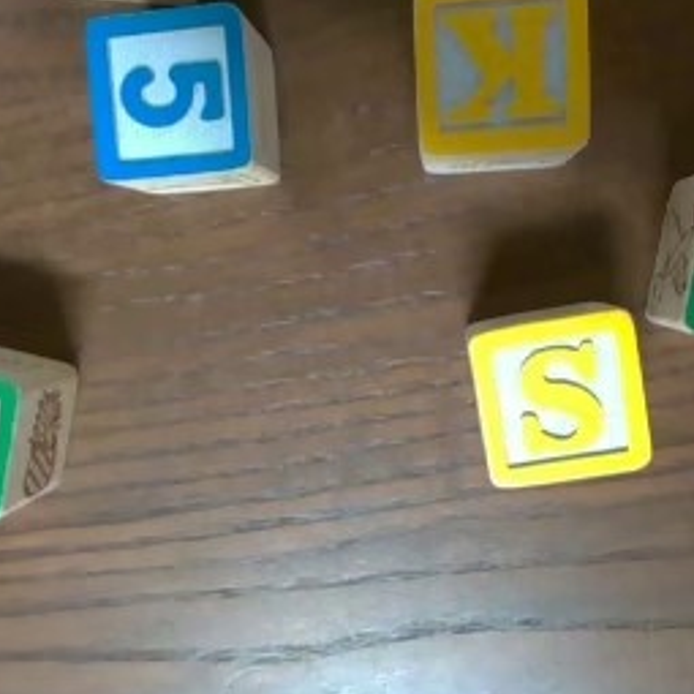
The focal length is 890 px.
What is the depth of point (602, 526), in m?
0.195
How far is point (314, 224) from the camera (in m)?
0.192
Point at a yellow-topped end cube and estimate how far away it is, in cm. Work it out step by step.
Location: (502, 28)
Edge pixels: (416, 77), (590, 67)
Apparent size = √((590 − 416)² + (77 − 67)²) = 174 px
Physical size ≈ 3.0 cm
Distance = focal length × physical size / apparent size = 890 × 3.0 / 174 = 15.3 cm
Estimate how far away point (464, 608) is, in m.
0.202
